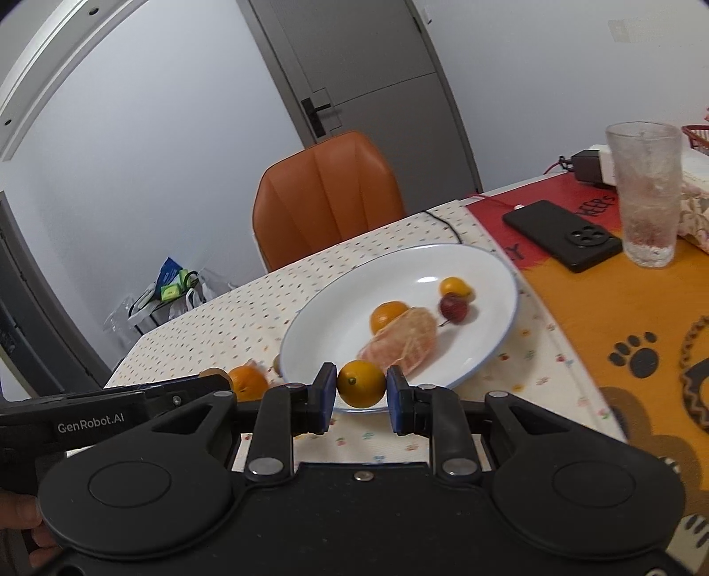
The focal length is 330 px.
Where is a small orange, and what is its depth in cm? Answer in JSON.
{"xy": [385, 313], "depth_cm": 27.3}
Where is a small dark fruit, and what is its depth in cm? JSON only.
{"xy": [454, 306], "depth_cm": 26.7}
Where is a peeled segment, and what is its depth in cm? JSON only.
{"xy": [404, 343], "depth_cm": 24.6}
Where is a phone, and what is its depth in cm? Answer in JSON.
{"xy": [577, 243], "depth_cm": 28.8}
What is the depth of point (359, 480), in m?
0.054
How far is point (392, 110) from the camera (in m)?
1.649
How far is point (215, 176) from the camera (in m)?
1.775
